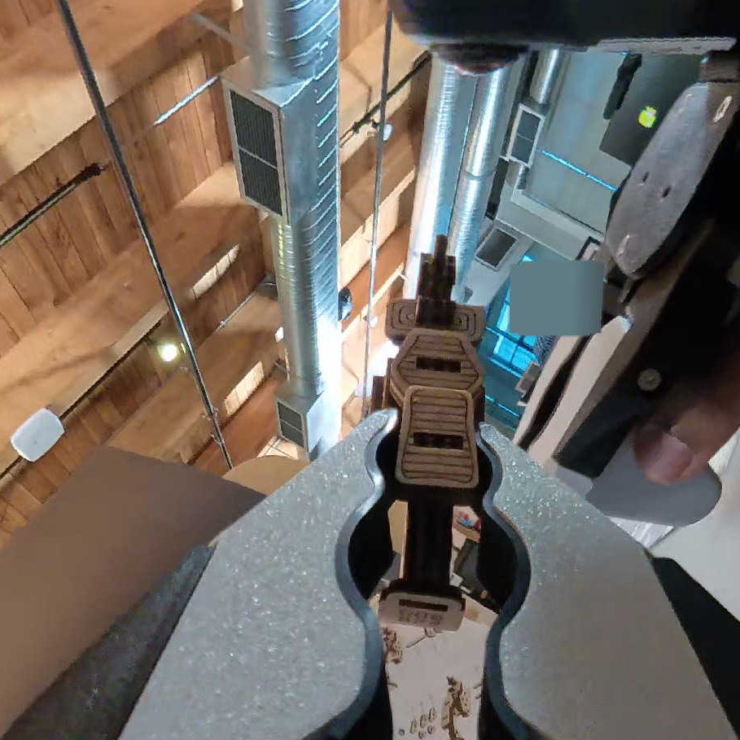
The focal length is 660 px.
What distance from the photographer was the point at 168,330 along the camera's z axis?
4.750 meters

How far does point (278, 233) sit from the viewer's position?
406.3 cm

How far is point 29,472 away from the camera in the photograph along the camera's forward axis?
4.267 meters

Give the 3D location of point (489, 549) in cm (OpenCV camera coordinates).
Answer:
(2.0, 3.0, 10.1)

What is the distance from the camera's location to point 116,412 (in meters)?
4.738

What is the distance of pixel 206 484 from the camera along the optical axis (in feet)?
1.910

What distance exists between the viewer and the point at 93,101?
2.754 metres

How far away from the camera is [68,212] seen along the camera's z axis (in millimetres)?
3693

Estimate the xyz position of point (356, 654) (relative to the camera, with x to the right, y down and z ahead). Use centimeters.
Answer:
(-0.1, 3.4, 7.4)

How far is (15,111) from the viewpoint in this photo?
286.5 centimetres

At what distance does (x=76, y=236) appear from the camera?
380.5 cm

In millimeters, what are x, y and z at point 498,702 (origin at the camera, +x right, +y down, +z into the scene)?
(14, 37, 66)
